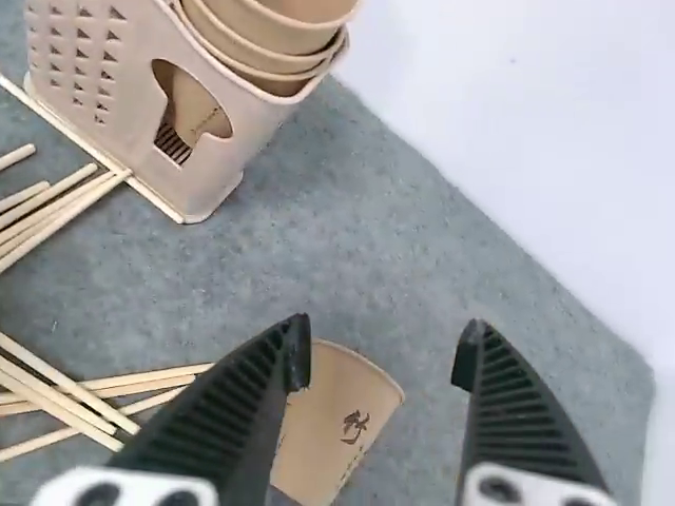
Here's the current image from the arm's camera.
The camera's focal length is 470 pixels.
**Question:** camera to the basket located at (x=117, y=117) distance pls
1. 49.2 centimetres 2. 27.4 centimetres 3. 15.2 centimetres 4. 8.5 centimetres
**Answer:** 2

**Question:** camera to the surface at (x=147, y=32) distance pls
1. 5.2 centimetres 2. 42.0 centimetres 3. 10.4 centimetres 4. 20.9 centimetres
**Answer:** 4

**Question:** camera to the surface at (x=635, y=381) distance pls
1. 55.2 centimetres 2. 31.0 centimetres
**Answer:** 1

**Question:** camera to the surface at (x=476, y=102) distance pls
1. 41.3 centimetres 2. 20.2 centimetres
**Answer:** 1

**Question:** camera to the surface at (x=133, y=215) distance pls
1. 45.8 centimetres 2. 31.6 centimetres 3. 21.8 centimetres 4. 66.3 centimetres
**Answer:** 2

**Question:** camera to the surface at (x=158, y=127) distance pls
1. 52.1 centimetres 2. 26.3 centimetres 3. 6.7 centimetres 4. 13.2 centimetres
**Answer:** 2

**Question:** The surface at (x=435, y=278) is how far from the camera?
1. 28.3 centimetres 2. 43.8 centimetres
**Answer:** 2

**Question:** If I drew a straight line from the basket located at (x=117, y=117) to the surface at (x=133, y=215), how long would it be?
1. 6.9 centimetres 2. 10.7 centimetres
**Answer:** 1

